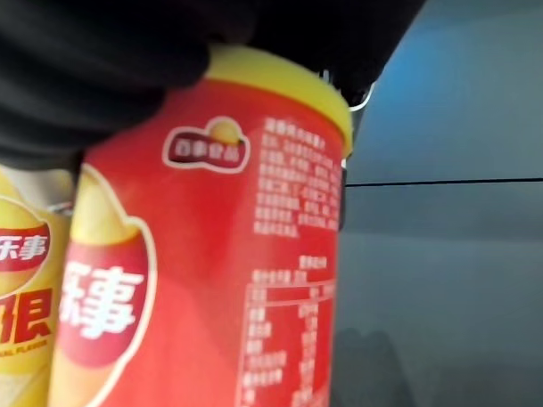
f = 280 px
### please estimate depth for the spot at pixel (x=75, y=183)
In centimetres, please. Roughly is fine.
Roughly 6 cm.

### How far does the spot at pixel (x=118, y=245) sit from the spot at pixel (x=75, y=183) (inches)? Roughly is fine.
It's about 1 in.

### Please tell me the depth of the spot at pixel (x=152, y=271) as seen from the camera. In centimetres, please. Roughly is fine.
5 cm or so.

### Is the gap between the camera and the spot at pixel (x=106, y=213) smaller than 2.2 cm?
No

